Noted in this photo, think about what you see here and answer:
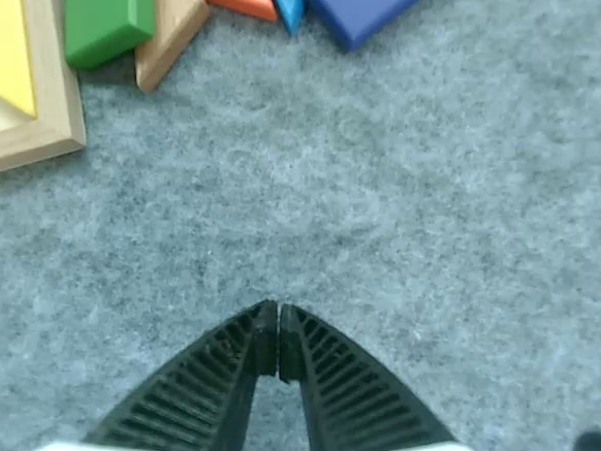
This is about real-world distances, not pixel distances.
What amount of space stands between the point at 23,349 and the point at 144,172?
2.62 inches

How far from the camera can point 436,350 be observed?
0.435ft

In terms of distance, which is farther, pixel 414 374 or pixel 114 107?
pixel 114 107

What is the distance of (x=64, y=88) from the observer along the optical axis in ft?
0.490

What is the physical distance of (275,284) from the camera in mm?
141

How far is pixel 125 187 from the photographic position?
0.498 ft

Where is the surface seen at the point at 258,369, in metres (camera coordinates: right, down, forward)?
(-0.010, 0.035, 0.112)

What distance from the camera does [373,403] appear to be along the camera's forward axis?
0.088 meters

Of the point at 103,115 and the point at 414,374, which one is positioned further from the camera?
the point at 103,115

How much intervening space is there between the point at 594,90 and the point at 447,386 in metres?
0.098

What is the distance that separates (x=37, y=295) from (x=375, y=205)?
11.0cm

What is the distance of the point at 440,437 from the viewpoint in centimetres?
7.9

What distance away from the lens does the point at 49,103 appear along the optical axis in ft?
0.487

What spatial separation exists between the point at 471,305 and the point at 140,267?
101 mm

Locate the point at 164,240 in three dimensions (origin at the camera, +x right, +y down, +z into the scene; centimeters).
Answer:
(-4.3, 0.5, 14.7)

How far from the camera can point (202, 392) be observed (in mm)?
93

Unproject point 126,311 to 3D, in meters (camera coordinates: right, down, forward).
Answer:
(-0.054, 0.027, 0.145)

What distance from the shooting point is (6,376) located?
147 mm

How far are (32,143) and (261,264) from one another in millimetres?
81

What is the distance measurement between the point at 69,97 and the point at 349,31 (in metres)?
0.091

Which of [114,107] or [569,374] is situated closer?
[569,374]
